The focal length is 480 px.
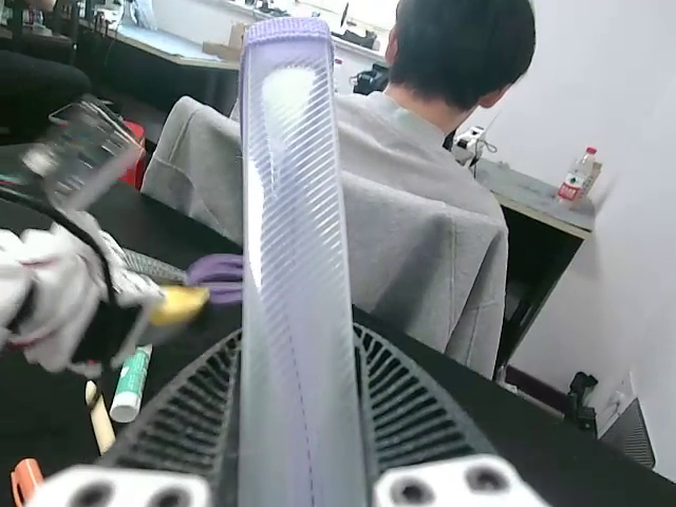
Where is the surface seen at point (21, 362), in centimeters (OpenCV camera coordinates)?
(-24.3, 9.0, 37.5)

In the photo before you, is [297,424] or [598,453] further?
[598,453]

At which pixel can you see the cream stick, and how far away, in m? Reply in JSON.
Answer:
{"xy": [98, 417], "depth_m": 0.346}

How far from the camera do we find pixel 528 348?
1.938 meters

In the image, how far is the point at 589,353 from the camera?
5.902 ft

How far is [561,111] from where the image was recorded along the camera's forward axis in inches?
73.42

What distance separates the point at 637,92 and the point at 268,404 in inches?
81.11

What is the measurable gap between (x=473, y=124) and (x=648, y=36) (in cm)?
65.5

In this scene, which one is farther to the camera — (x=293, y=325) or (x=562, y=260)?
(x=562, y=260)

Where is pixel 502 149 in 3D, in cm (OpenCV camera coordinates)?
(70.8, -40.8, 200.0)

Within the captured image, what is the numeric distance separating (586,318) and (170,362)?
5.786 ft

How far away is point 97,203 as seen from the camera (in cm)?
62.1

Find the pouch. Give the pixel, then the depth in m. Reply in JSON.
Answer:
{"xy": [290, 211], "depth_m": 0.120}

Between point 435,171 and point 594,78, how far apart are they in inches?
59.94

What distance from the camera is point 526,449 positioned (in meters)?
0.447

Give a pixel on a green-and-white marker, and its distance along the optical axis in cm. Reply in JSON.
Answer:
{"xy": [132, 386], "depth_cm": 36.0}

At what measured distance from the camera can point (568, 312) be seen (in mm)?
1834

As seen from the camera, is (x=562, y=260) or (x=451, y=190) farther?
(x=562, y=260)

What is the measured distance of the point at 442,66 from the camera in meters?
0.635

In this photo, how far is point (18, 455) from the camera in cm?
31.1
